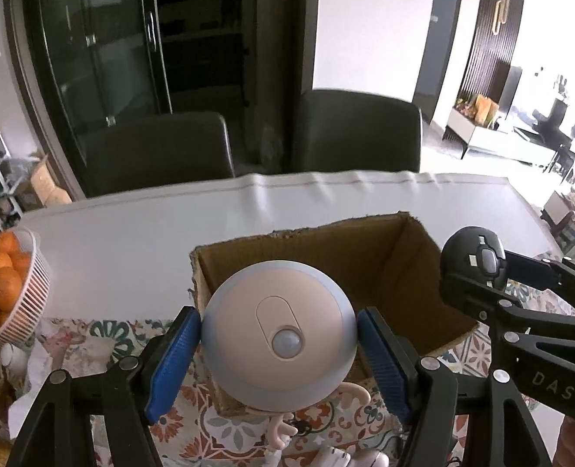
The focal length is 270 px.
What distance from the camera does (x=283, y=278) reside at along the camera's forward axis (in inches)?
4.46

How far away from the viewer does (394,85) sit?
121.2cm

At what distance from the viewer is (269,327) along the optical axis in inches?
3.91

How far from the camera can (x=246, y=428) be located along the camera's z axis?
0.248 metres

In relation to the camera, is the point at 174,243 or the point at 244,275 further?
the point at 174,243

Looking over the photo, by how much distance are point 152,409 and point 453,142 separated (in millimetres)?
2980

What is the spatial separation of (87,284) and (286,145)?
147.9 centimetres

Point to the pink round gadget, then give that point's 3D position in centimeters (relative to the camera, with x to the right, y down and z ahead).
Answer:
(279, 332), at (-0.3, 3.8, 9.9)

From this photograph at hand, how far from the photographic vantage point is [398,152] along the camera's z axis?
28.03 inches

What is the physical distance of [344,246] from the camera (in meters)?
0.281

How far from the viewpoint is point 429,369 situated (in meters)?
0.069

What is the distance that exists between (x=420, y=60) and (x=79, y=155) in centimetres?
207.6

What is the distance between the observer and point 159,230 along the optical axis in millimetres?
440

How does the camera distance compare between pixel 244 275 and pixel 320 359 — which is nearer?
pixel 320 359

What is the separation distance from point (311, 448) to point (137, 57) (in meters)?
1.545

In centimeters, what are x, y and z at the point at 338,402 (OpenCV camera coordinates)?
(6.3, 20.3, 27.4)

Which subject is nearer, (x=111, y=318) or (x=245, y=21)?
(x=111, y=318)

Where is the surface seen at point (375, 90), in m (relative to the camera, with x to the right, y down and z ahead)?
(0.475, -0.765, 1.230)
